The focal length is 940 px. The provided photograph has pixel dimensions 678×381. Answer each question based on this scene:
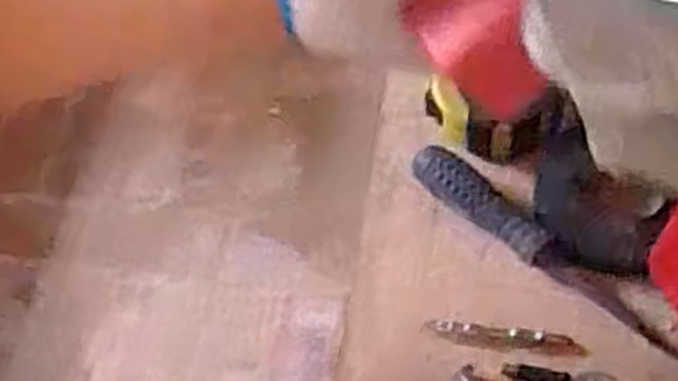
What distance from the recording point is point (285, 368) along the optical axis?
5.292 ft

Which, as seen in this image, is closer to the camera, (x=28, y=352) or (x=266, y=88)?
(x=28, y=352)

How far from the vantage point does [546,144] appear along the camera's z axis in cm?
45.8

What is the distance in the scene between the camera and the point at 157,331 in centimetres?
167.4

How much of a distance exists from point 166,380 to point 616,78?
1.534m

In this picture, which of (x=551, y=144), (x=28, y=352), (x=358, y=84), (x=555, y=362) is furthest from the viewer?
(x=358, y=84)

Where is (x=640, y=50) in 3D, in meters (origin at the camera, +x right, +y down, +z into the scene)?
(0.048, -0.022, 0.151)

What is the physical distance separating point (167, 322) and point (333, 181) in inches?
17.76

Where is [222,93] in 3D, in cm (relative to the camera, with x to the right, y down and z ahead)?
(-23.7, -19.8, 192.3)

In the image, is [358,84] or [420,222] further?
[358,84]

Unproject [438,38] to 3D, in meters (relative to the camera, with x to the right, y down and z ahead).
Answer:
(0.023, -0.035, 0.218)

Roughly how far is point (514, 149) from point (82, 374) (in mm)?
1311

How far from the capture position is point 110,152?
1832 mm

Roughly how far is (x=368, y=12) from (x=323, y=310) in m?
1.465

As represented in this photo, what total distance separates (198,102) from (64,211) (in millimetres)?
346

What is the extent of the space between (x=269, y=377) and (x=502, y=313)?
122.1cm

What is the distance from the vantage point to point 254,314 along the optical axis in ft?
5.491

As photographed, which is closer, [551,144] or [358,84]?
[551,144]

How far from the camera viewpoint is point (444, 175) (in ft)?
1.487

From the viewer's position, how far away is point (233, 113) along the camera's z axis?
193.2 centimetres

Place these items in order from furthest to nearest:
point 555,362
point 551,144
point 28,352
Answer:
point 28,352 → point 551,144 → point 555,362

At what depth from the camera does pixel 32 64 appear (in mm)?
317

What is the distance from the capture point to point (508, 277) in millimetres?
439
